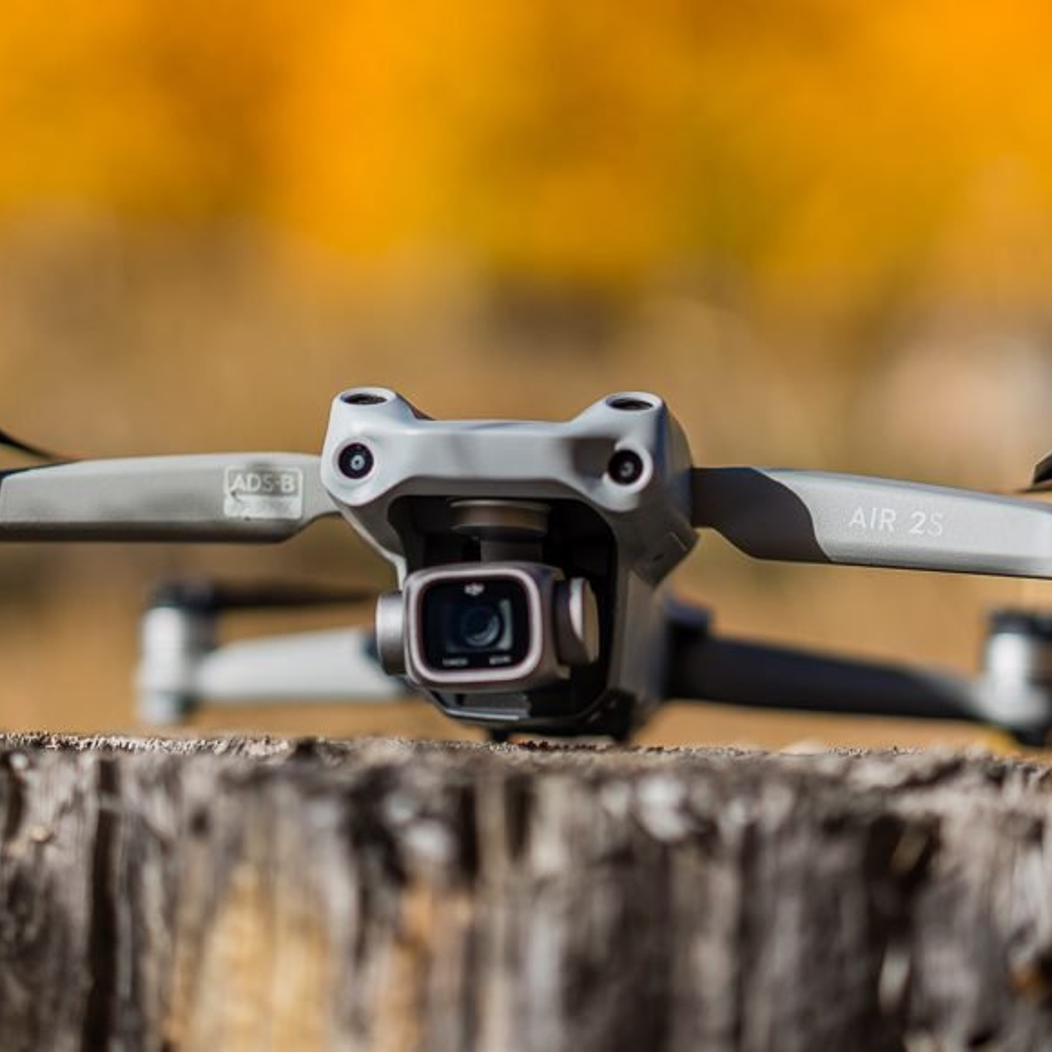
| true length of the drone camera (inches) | 1.5 |
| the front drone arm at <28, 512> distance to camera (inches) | 19.7 |
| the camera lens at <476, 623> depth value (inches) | 18.2 |
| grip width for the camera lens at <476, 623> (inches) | 0.8 |
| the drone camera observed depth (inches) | 18.1 |
